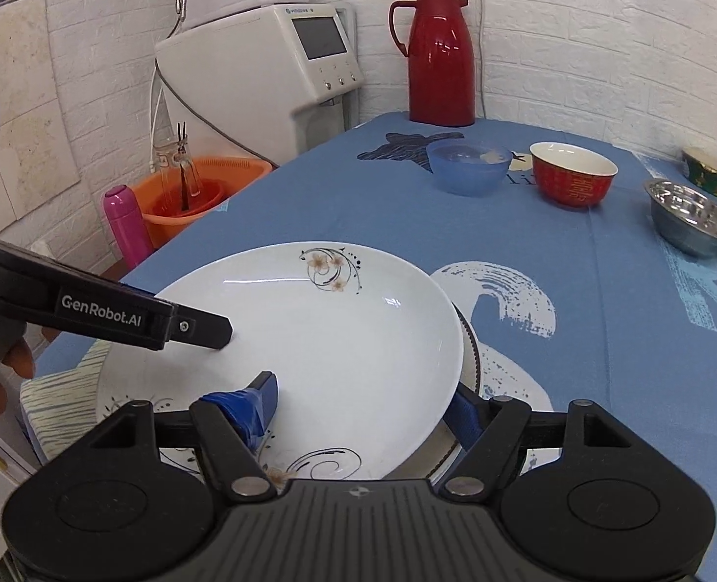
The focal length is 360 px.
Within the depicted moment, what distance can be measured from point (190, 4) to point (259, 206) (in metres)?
0.637

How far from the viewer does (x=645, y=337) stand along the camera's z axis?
20.7 cm

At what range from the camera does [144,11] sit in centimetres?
63.5

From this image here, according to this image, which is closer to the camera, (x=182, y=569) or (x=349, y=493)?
(x=182, y=569)

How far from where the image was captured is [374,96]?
78.9 centimetres

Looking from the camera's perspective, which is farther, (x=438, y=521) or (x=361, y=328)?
(x=361, y=328)

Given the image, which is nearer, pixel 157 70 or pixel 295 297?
pixel 295 297

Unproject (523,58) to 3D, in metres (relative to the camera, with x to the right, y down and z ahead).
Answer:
(0.342, -0.482, 0.589)

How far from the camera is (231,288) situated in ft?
0.638

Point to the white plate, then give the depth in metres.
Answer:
(341, 334), 0.177 metres

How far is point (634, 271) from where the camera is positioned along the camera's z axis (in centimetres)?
26.6

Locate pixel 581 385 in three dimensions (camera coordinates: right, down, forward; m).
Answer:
(0.136, 0.058, 0.188)

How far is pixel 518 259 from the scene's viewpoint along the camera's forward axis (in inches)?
11.48

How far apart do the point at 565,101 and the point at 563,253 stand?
536 mm

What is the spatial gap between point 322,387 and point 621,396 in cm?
18.0

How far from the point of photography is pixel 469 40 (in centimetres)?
56.9

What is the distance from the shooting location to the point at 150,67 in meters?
0.737

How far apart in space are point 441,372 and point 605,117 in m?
0.770
